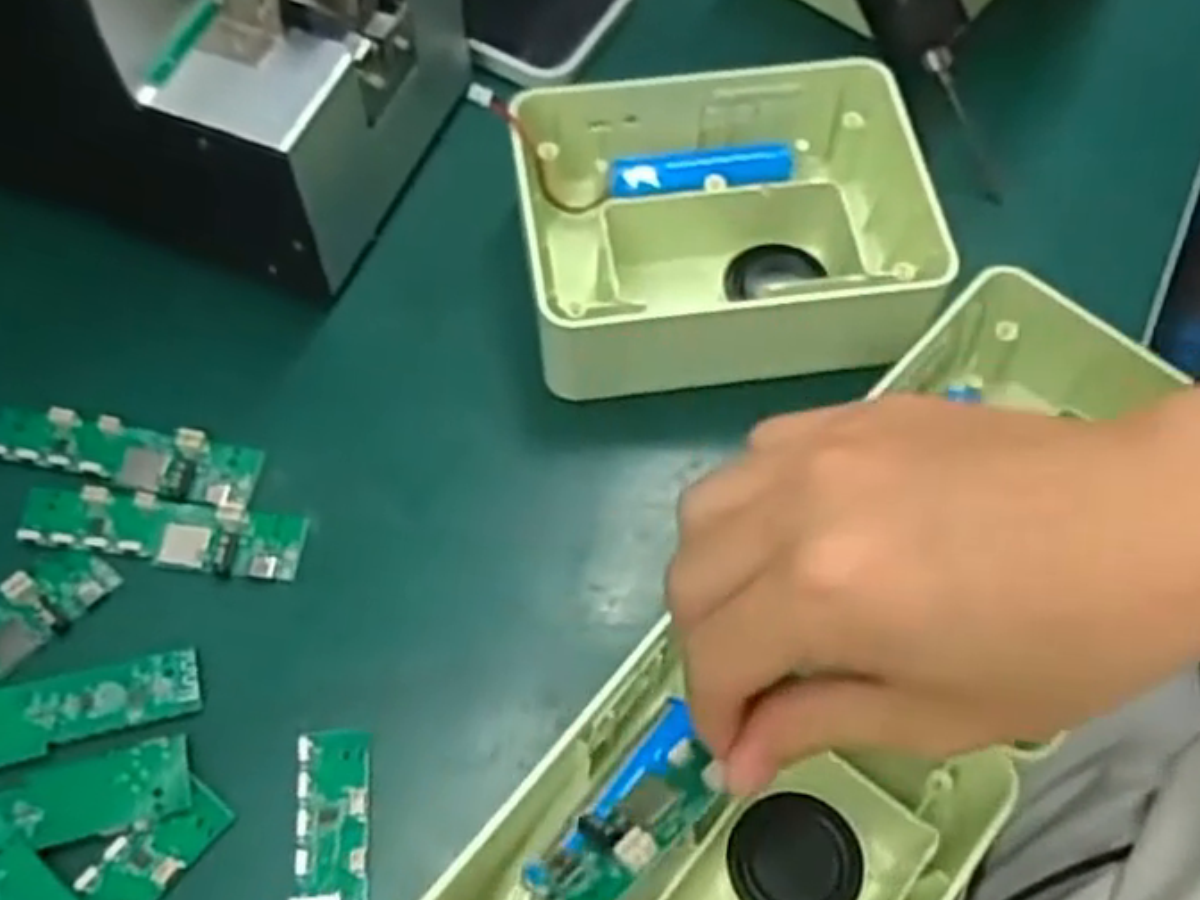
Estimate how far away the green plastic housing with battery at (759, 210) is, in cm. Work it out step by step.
Opposite edges: (526, 264), (946, 215)
Physical span ≈ 15.4 cm
Span in pixels = √((946 − 526)² + (264 − 215)²) = 423 px
Focal length ≈ 1160 px
Distance from the camera = focal length × physical span ÷ span in pixels = 1160 × 15.4 ÷ 423 = 42.2 cm
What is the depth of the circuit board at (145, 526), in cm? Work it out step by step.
Opposite edges: (21, 511), (303, 554)
Physical span ≈ 9.4 cm
Span in pixels = √((303 − 21)² + (554 − 511)²) = 285 px
Distance from the camera = focal length × physical span ÷ span in pixels = 1160 × 9.4 ÷ 285 = 38.3 cm
